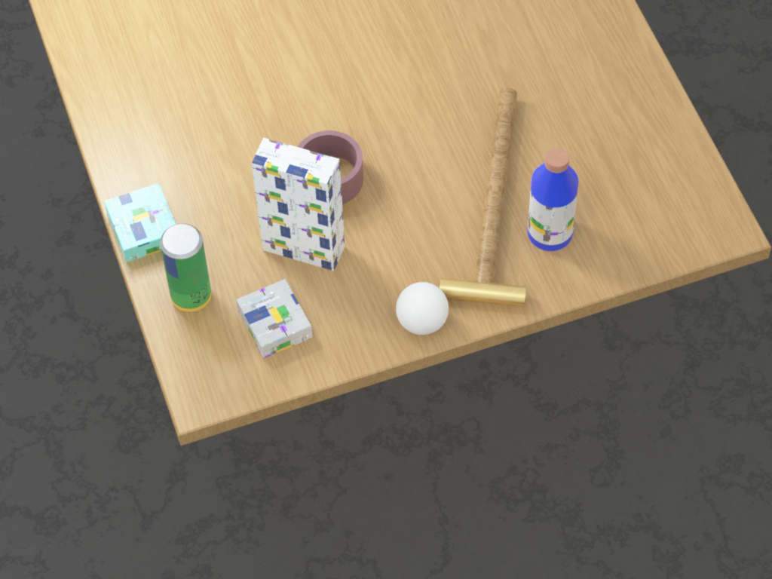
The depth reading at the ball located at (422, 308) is 2.52 m.
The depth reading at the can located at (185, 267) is 2.51 m.
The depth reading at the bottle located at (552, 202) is 2.55 m.
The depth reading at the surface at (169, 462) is 3.39 m.
